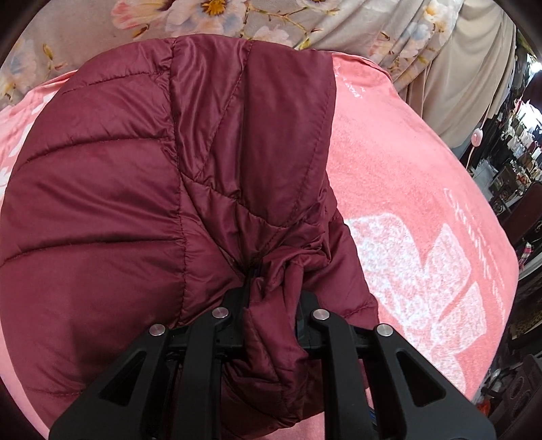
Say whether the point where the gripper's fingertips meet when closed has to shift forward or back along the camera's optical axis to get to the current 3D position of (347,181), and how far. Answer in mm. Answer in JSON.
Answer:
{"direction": "forward", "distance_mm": 88}

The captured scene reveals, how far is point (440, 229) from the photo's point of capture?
21.8 centimetres

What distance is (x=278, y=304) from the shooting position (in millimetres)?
78

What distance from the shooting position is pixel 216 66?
0.092 meters

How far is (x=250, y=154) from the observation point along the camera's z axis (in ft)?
0.318

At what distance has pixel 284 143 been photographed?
0.295 ft

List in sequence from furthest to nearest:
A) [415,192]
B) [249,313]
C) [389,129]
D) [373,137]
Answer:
[389,129] → [373,137] → [415,192] → [249,313]

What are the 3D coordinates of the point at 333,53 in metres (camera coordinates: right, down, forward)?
(0.209, -0.559, 0.514)

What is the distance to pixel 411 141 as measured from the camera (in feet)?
1.171

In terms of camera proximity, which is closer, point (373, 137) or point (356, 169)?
point (356, 169)

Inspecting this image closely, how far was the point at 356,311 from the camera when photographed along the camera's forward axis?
103 mm

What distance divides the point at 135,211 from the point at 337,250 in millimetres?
116

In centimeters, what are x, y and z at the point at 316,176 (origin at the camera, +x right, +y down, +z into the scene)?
(2.2, -2.1, 9.8)

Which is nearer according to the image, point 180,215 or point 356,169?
point 180,215

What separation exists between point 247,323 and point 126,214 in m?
0.085

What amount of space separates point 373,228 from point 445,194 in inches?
9.15

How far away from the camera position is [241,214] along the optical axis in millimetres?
107

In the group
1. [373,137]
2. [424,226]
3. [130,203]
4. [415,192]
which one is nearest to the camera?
[130,203]

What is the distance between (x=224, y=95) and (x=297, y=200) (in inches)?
2.69

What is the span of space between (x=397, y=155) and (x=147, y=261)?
36.7 centimetres

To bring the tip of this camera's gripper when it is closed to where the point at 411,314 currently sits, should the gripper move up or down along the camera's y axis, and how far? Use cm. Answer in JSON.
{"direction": "down", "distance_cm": 5.5}

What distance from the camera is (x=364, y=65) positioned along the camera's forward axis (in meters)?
0.529

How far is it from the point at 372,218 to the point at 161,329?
0.661 ft

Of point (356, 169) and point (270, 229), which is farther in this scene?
point (356, 169)

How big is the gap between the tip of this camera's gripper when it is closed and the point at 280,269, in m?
0.038

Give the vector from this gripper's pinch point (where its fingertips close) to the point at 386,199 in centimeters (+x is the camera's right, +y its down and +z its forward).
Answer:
(13.6, -5.8, 8.8)

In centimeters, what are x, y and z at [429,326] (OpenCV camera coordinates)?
(15.9, 10.7, 14.3)
